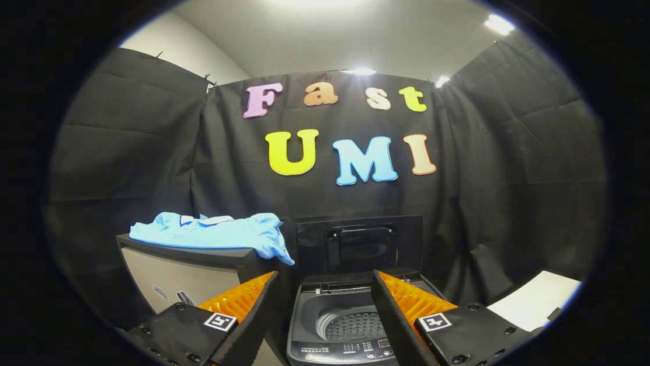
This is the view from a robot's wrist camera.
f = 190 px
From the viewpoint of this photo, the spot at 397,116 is 1125 mm away.
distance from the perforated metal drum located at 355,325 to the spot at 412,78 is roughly 1775 mm
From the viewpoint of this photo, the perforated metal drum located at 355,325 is 365 mm away.
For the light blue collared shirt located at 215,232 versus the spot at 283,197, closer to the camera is the light blue collared shirt located at 215,232.
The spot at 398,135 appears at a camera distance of 1091 mm.
